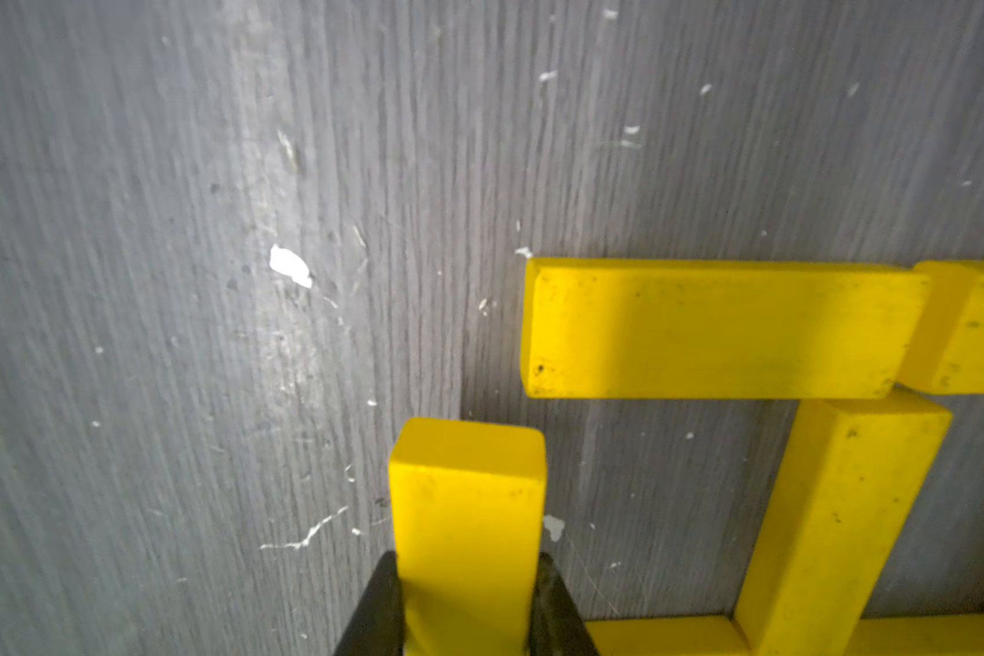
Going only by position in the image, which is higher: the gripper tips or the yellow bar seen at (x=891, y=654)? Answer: the gripper tips
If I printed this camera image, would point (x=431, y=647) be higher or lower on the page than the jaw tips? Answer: lower
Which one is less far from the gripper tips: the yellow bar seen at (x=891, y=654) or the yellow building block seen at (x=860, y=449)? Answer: yellow building block
